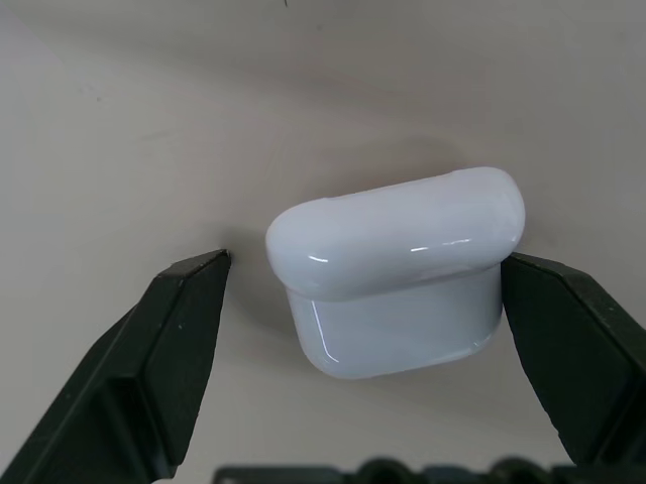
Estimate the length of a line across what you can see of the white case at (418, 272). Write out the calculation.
Actual size ≈ 4.7 cm
Edges: (288, 300), (509, 254)
Size in pixels = √((509 − 288)² + (300 − 254)²) = 226 px
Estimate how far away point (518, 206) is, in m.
0.081
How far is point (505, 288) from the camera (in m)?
0.091
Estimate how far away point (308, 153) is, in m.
0.094
